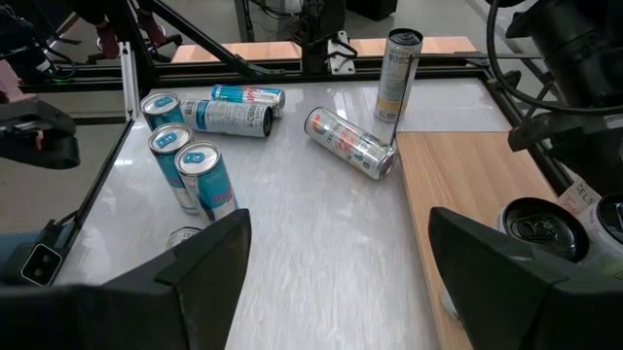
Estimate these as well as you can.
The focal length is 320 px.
Tell the distance of the fingers tips to the slim blue canned beverage @ (200, 164). Answer in inches. -> roughly 11.2 inches
How far away does the blue-tab can @ (171, 136) sit from the point where this was shot? Answer in inches. -> roughly 15.2 inches
For alignment with the blue-tab can @ (171, 136), is a left correction of the hand required? Answer yes or no. -> yes
